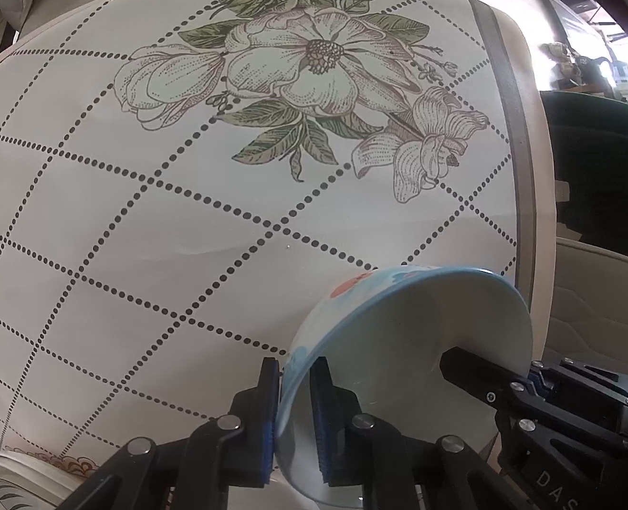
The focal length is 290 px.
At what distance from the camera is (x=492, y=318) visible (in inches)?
4.45

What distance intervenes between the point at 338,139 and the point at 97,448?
0.25 m

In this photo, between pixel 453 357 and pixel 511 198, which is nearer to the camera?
pixel 453 357

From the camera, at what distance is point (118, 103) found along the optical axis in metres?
0.10

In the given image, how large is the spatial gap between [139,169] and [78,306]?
7.9 cm

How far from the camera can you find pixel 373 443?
0.211ft

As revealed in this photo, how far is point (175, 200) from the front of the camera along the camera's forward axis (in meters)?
0.12

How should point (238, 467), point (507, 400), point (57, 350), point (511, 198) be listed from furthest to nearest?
point (511, 198)
point (57, 350)
point (507, 400)
point (238, 467)

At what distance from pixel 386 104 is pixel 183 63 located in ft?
0.33

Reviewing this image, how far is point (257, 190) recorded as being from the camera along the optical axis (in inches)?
5.03

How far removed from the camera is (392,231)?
0.473 ft

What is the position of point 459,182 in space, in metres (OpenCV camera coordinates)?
(0.082, -0.042, 0.148)

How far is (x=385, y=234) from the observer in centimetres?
14.4

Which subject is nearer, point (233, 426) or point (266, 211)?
point (233, 426)

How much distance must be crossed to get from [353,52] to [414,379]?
17.5cm

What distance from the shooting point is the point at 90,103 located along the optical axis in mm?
101

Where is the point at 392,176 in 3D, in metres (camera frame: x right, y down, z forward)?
(0.039, -0.040, 0.139)
